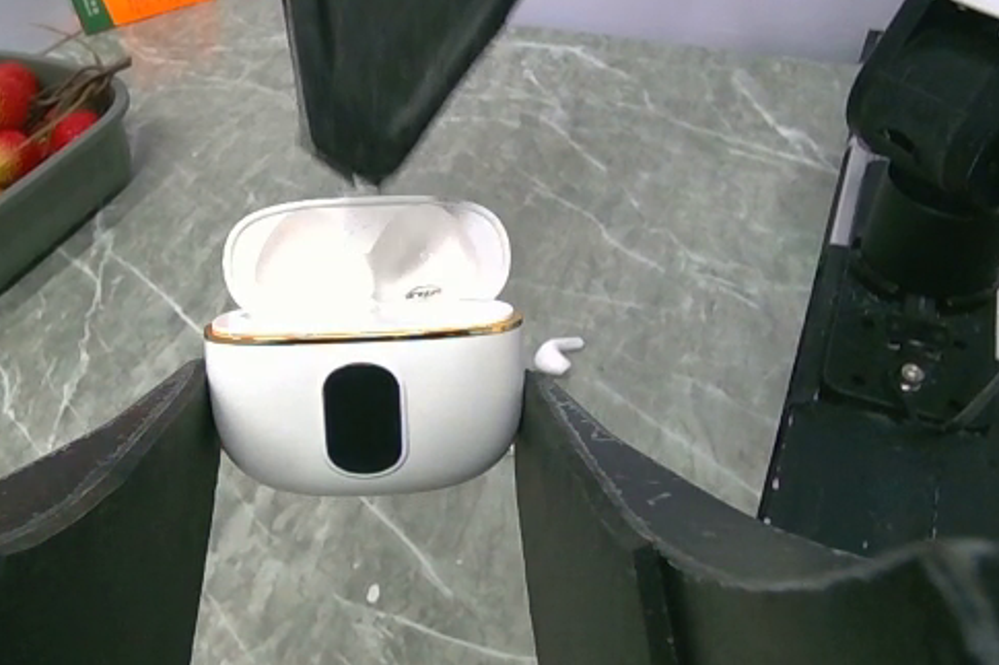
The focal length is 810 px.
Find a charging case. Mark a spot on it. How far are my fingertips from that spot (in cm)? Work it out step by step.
Where the fingertips would meet: pixel (375, 387), depth ≈ 14.9 cm
Charging case: pixel (365, 357), depth ≈ 12.6 cm
Forward = object depth - fingertip depth = 12.6 - 14.9 = -2.3 cm
Right of the fingertips ≈ -0.1 cm
Down from the fingertips ≈ -0.7 cm
Total distance = √(forward² + right² + down²) = √((-2.3)² + (-0.1)² + (-0.7)²) = 2.4 cm
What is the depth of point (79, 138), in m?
0.521
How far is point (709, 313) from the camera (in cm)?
42.9
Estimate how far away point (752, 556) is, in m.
0.071
